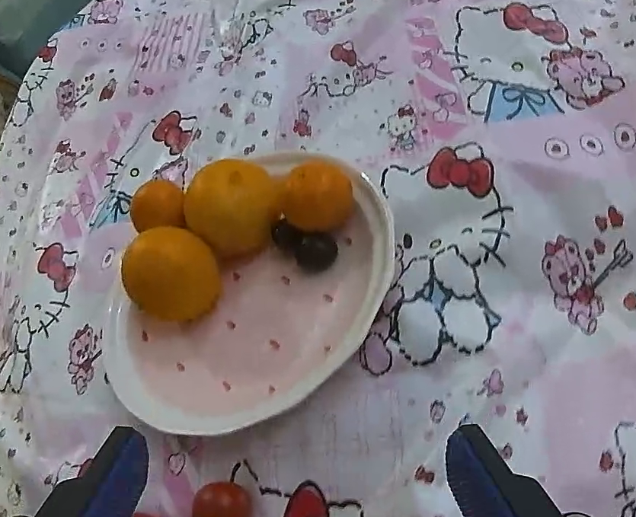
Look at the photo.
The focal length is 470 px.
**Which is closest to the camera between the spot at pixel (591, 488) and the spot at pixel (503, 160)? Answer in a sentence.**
Looking at the spot at pixel (591, 488) and the spot at pixel (503, 160), the camera sits closer to the spot at pixel (591, 488).

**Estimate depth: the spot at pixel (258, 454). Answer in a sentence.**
The camera sees the spot at pixel (258, 454) at a depth of 228 millimeters.

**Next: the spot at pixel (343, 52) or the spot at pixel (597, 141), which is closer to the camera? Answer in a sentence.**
In this photo, of the spot at pixel (343, 52) and the spot at pixel (597, 141), the one closer to the camera is the spot at pixel (597, 141).

